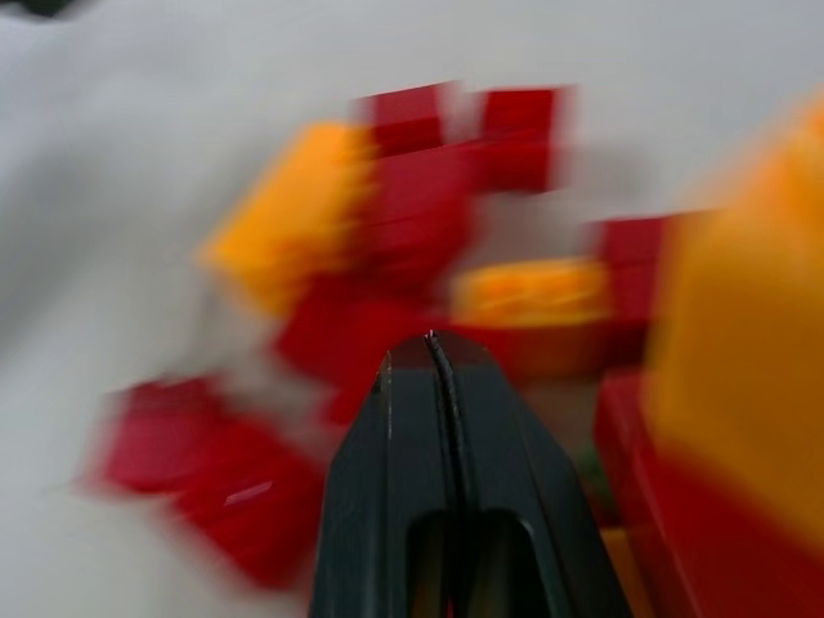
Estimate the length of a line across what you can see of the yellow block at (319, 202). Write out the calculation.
Real span ~ 6.0 cm
Opposite edges: (243, 293), (370, 142)
Apparent span = sqrt((370 - 243)**2 + (293 - 142)**2) = 197 px
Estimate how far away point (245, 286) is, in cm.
13.7
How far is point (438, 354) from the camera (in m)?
0.079
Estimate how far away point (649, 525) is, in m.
0.070
